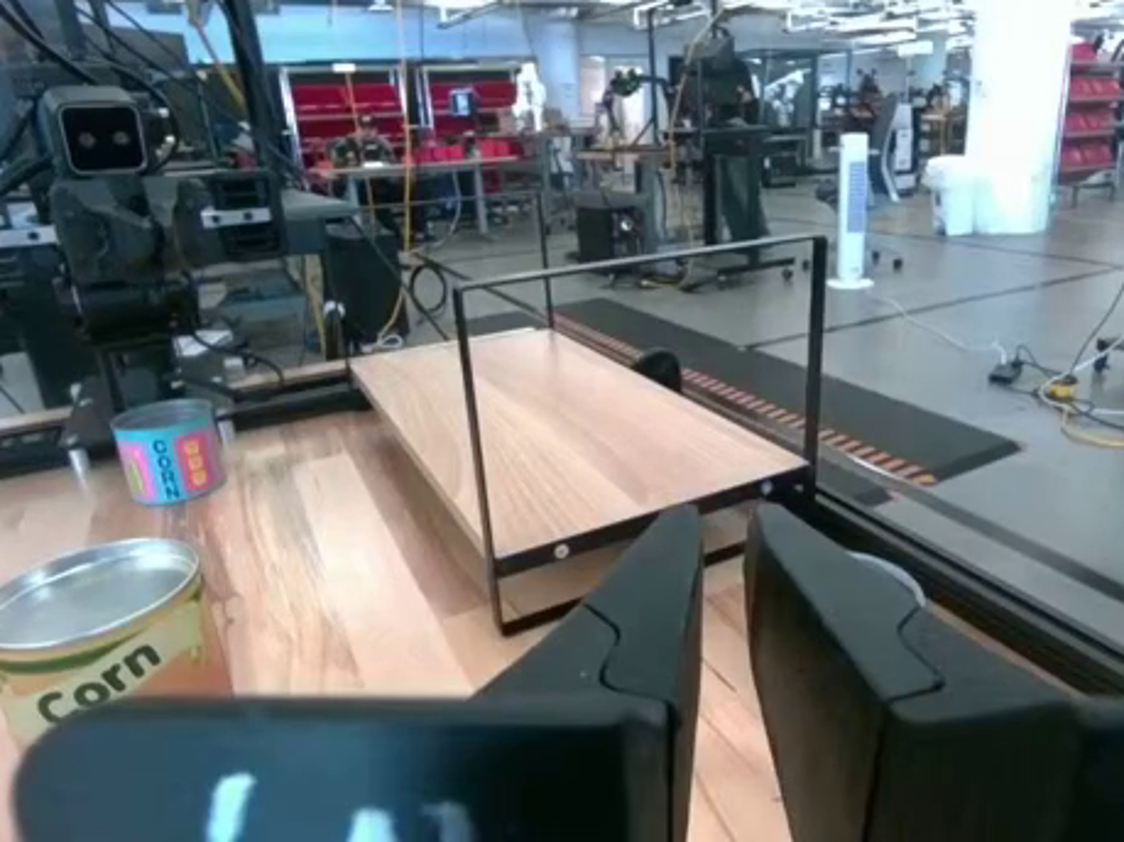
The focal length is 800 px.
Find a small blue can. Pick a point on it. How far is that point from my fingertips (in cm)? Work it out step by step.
Where the fingertips would meet: at (723, 540), depth ≈ 10.9 cm
Small blue can: at (165, 458), depth ≈ 57.0 cm
Forward = object depth - fingertip depth = 57.0 - 10.9 = 46.1 cm
Right of the fingertips ≈ -35.8 cm
Down from the fingertips ≈ 2.0 cm
Distance = sqrt(forward^2 + right^2 + down^2) = sqrt(46.1^2 + (-35.8)^2 + 2.0^2) = 58.4 cm
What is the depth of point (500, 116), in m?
4.561
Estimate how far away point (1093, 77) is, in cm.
444.7
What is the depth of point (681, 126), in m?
4.599
